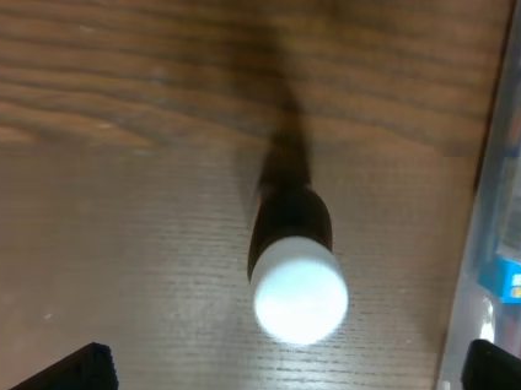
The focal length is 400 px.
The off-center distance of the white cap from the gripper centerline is 0.007 m right.
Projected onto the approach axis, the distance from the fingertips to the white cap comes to 0.028 m.
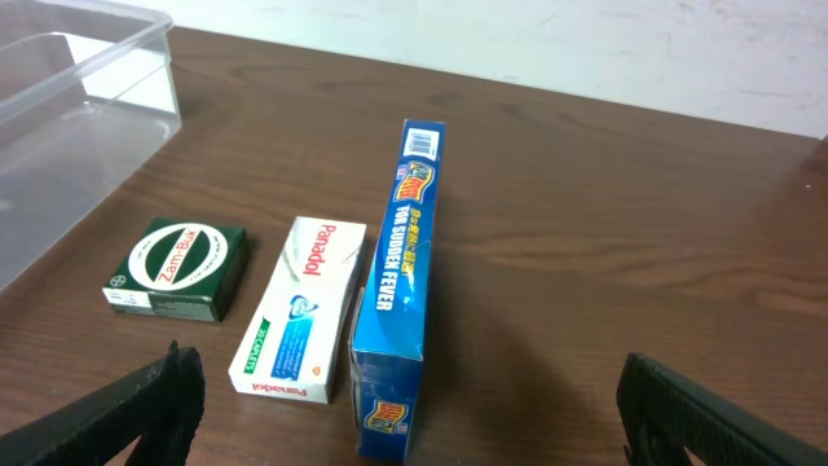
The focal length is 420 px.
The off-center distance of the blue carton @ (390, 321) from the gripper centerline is 0.008 m left.
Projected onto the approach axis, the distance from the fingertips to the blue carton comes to 0.055 m.
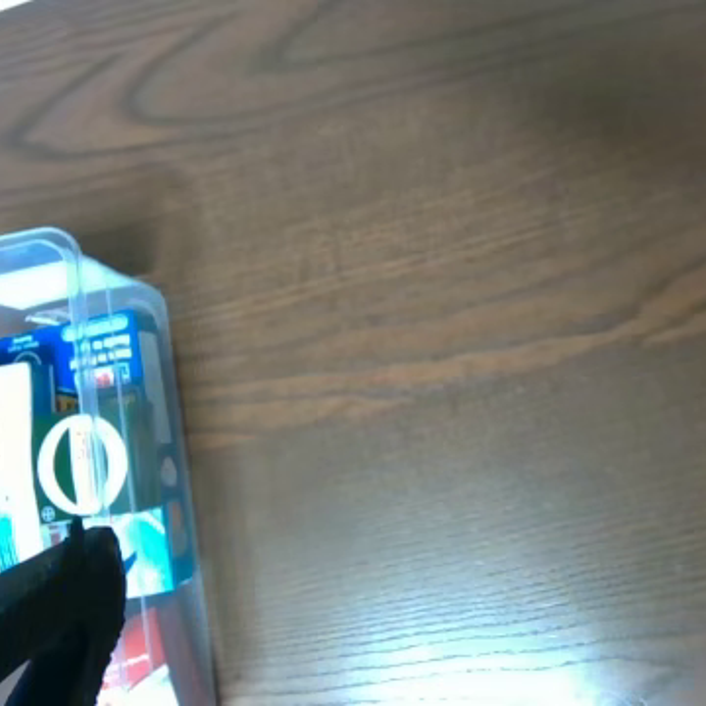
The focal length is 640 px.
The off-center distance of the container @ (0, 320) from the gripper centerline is 0.285 m left.
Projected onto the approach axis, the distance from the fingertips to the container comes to 0.306 m.
